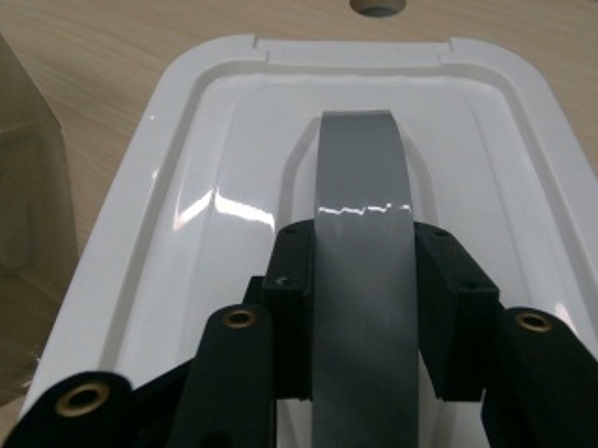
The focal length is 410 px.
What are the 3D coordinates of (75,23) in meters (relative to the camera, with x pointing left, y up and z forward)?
(0.196, 0.177, 0.366)

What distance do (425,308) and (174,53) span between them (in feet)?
1.059

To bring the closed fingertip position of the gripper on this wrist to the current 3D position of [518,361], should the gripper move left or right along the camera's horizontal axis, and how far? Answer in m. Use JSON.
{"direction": "right", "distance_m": 0.017}

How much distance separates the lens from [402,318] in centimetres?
8.6

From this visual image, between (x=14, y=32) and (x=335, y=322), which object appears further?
(x=14, y=32)

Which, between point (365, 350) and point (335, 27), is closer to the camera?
point (365, 350)

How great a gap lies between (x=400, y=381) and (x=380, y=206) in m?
0.039

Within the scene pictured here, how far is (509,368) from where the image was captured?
60 millimetres

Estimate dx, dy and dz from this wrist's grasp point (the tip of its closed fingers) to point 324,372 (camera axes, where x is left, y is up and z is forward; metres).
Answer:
(0.010, -0.025, -0.027)

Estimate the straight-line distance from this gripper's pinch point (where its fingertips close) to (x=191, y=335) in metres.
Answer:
0.063

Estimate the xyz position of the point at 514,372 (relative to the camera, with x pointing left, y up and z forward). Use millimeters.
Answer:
(-32, -22, 58)

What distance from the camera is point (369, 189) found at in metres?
0.098

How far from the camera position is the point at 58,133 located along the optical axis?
286 millimetres

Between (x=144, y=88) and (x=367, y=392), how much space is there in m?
0.298

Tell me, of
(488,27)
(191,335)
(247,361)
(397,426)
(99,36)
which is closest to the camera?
(247,361)

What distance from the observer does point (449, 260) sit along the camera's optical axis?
0.079m

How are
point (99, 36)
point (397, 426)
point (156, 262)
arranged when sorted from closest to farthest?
point (397, 426), point (156, 262), point (99, 36)

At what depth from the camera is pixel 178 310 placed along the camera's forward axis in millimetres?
147

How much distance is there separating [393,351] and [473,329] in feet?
0.067

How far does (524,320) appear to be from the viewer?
0.067m

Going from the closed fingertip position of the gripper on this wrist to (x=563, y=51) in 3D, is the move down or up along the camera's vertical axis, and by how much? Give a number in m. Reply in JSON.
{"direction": "up", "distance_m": 0.142}

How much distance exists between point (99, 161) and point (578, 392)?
11.40 inches

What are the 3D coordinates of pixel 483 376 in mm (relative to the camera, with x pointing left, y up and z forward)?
(-34, -28, 72)

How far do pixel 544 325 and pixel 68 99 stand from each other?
343 millimetres

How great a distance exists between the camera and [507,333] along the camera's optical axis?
63 millimetres

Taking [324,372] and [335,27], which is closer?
[324,372]

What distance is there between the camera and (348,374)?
0.277ft
